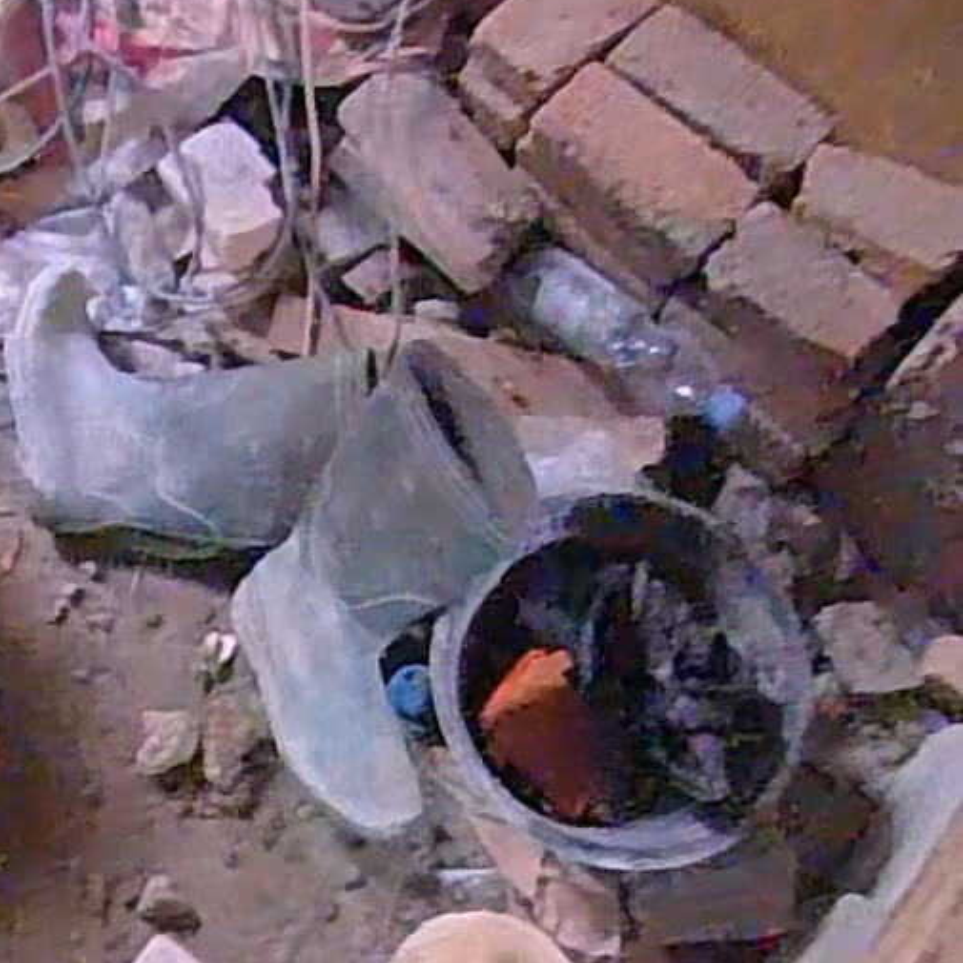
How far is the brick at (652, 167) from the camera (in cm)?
101.6
